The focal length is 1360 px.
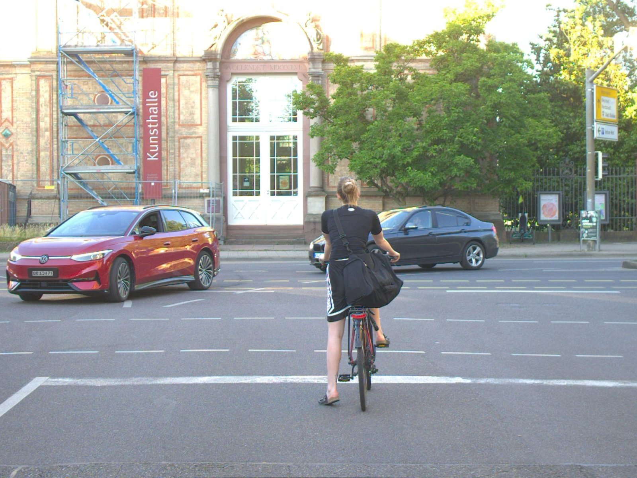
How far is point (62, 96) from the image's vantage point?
47433mm

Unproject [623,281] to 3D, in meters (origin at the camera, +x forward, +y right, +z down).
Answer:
(26.76, 5.95, 0.83)

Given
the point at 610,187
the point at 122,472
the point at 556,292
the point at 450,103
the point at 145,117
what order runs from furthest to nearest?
the point at 610,187, the point at 145,117, the point at 450,103, the point at 556,292, the point at 122,472

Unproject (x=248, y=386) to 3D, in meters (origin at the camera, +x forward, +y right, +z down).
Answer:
(11.59, -0.59, 1.24)

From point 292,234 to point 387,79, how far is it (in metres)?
6.67

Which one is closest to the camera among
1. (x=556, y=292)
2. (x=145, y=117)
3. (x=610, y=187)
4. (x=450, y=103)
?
(x=556, y=292)

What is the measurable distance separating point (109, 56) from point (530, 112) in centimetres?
1489

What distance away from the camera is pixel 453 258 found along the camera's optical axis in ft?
98.4

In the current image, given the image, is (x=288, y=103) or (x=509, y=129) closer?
(x=509, y=129)

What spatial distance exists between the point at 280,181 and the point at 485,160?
7.58 metres

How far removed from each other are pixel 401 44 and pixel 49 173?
42.9 feet

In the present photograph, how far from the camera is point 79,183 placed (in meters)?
47.3

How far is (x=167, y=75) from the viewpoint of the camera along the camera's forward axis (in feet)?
145

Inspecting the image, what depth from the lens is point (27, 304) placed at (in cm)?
2146

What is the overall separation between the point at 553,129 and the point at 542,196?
838 centimetres

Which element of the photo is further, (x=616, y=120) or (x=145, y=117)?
(x=145, y=117)

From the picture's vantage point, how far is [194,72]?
47.5 m

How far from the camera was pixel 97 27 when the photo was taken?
156ft

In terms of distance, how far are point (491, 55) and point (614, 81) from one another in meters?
8.17

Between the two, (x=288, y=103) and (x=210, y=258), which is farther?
(x=288, y=103)

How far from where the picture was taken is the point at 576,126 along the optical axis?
50544mm

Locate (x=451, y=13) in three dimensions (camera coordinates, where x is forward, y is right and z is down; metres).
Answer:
(47.63, 4.64, -7.80)

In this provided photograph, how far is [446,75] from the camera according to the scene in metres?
47.7
